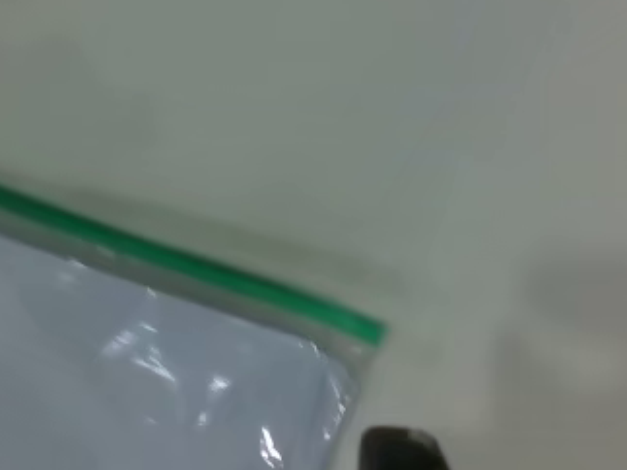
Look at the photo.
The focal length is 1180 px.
Estimate how far from the lens the spot at x=53, y=90 is.
Answer: 49.7 centimeters.
Tell me the distance from the camera to the spot at x=484, y=195.
Answer: 46.8 centimeters.
Estimate depth: the spot at x=78, y=35.
Answer: 49.9 centimeters.
the depth at the spot at x=212, y=212?
Answer: 48.3 centimeters.
From where this photo was taken, how far away is the spot at x=296, y=53?
Answer: 48.4 centimeters.
